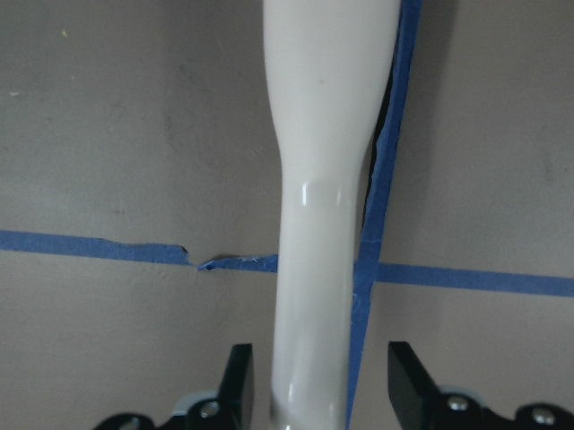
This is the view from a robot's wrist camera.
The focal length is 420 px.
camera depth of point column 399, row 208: 18cm.
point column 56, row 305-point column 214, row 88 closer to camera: Point column 214, row 88.
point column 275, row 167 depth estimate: 18cm.
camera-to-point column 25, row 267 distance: 20cm.
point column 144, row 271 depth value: 20cm.
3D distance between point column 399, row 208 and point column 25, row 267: 18cm.
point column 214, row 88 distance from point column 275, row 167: 4cm.
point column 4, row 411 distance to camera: 22cm.
